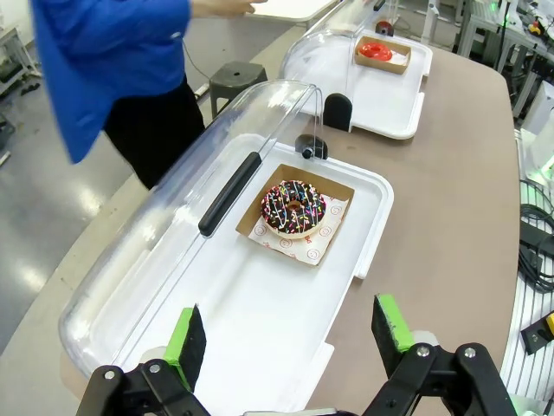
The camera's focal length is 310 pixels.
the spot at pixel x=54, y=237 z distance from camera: 156 cm
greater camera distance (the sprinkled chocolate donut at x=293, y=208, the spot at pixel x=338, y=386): the sprinkled chocolate donut at x=293, y=208
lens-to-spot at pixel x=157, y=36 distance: 49 cm
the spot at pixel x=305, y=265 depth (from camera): 44 cm
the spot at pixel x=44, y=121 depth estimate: 225 cm
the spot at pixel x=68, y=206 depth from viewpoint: 168 cm
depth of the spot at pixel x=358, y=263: 41 cm
